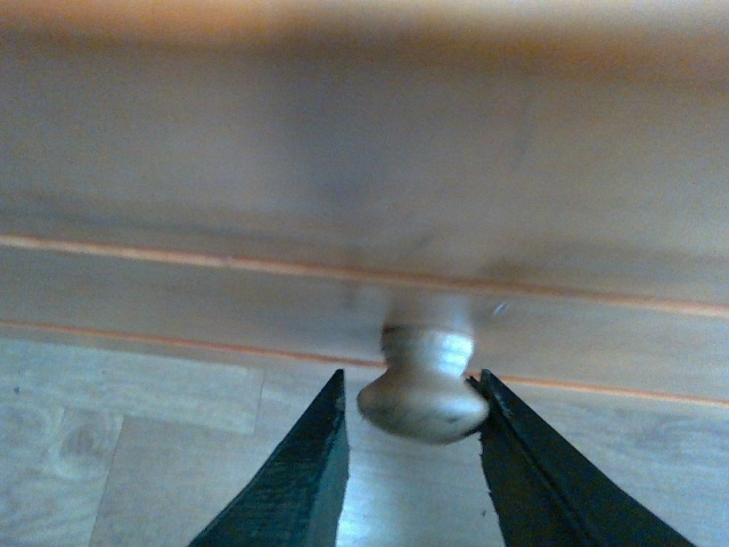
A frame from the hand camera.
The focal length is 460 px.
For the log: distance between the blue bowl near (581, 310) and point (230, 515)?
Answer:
Can't see any blue bowl
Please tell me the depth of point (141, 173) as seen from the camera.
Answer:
69 mm
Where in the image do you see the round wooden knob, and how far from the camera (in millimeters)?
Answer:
(424, 393), 76 mm
